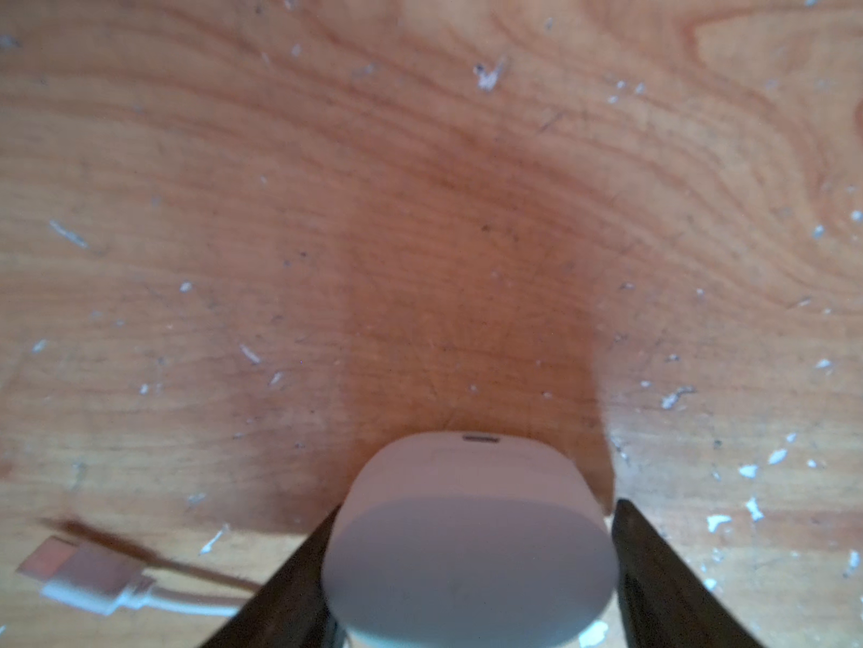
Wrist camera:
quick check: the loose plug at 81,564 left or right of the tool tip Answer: left
